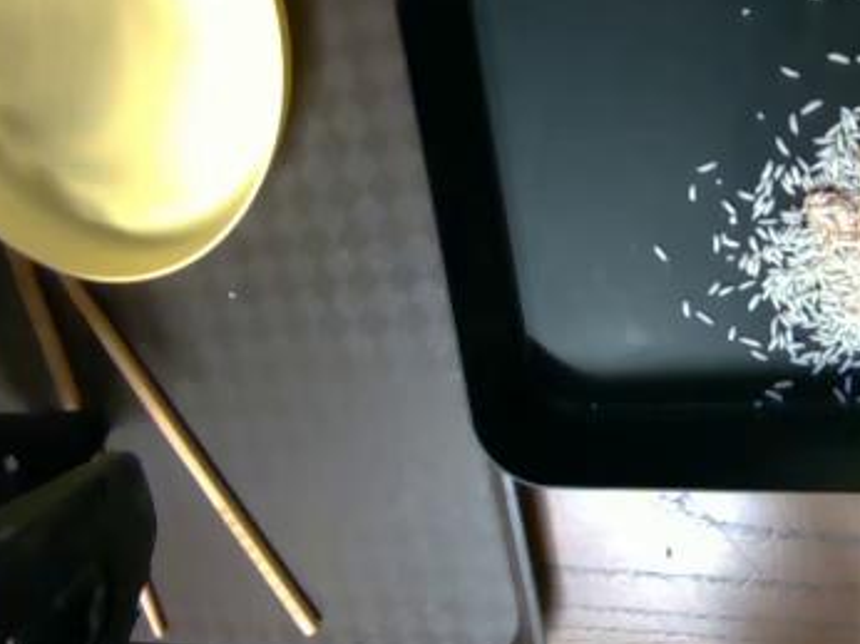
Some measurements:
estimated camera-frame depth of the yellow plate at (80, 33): 317 millimetres
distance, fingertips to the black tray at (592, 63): 198 millimetres
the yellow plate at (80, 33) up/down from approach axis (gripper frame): Up 10 millimetres
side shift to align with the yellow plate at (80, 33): Left 183 millimetres
